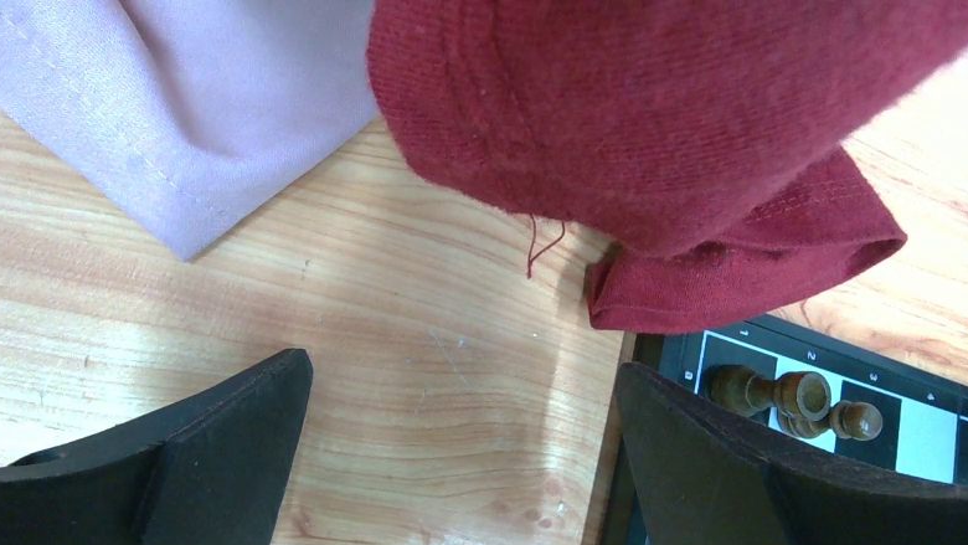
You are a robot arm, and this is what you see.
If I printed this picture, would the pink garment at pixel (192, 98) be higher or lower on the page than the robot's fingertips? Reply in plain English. The pink garment at pixel (192, 98) is higher in the picture.
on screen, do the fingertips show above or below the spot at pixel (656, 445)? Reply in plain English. In the photo, the fingertips are above the spot at pixel (656, 445).
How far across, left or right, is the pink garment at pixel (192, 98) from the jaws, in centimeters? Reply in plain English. The left/right gap between the gripper fingers and the pink garment at pixel (192, 98) measures 7.0 centimeters to the left.
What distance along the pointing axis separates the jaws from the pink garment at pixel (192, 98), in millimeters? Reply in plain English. The fingertips would draw level with the pink garment at pixel (192, 98) after a forward move of 45 millimeters.
